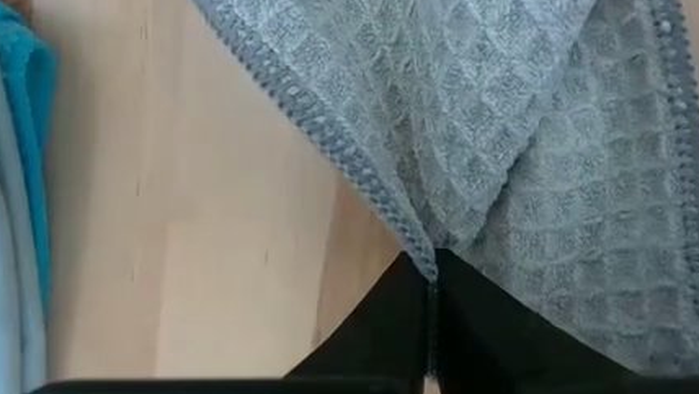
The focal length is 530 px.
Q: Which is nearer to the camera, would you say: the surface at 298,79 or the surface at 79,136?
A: surface at 298,79
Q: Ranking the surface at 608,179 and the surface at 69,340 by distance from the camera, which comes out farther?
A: surface at 69,340
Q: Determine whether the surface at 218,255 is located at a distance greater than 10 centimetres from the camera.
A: yes
